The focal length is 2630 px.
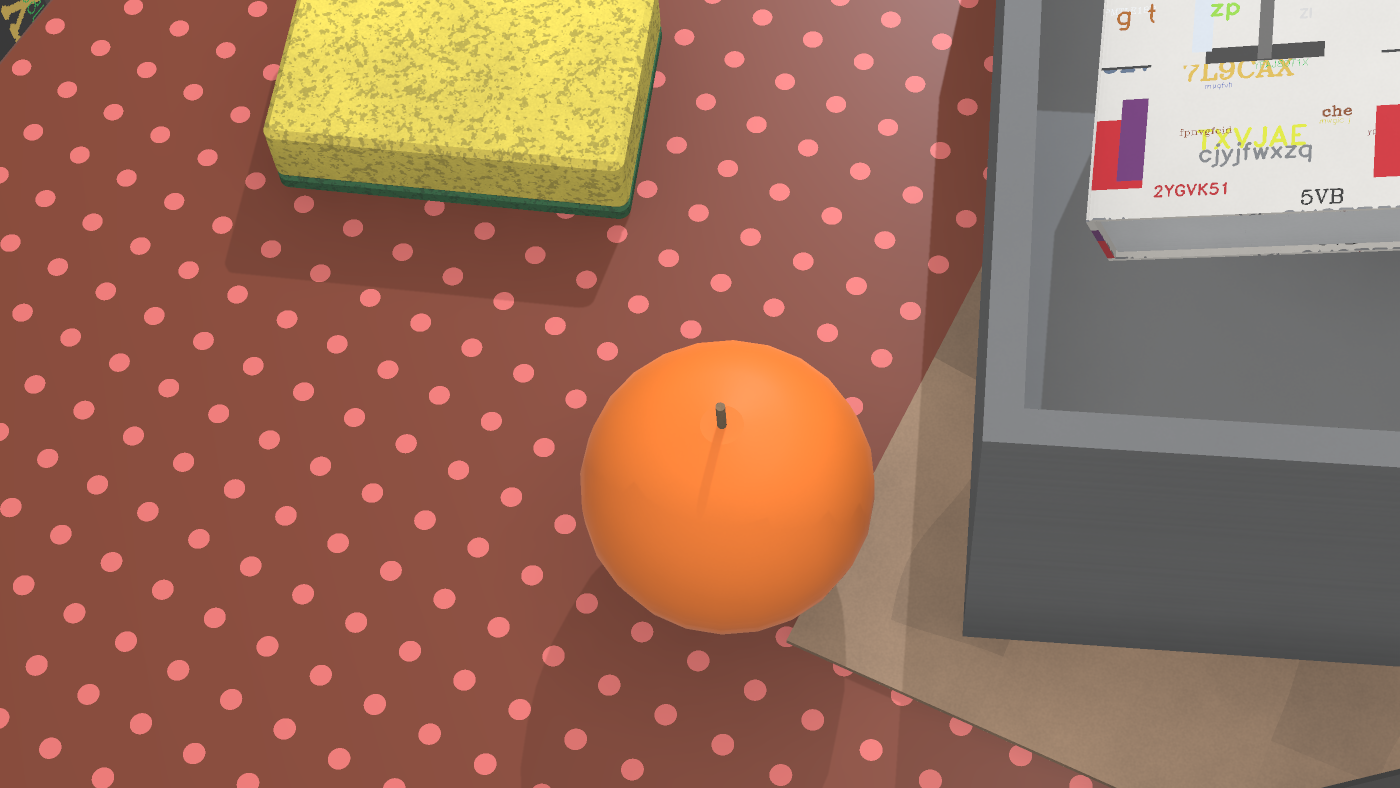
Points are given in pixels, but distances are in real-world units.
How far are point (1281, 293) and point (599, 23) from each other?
8.59 inches

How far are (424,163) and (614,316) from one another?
0.239 feet

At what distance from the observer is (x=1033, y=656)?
0.724 m

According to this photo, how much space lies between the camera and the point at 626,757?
2.357 feet

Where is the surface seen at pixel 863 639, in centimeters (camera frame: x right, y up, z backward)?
(4.5, -6.8, -72.9)

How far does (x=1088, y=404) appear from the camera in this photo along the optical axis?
756mm

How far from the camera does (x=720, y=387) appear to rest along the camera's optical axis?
2.252 feet

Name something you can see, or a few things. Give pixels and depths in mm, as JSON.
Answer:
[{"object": "sponge", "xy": [468, 101], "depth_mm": 785}]

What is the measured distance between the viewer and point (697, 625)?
69.9 cm

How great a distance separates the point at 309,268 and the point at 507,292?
0.201 feet

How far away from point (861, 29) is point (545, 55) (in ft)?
0.341

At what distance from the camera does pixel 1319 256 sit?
775 millimetres

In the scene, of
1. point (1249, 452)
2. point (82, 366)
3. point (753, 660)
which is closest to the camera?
point (1249, 452)

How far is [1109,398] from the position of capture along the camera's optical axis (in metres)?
0.757

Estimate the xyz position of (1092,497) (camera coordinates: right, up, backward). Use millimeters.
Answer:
(96, -25, -643)

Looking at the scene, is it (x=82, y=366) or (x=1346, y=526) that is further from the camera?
(x=82, y=366)

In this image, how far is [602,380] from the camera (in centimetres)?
77.3

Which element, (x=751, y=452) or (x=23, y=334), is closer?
(x=751, y=452)
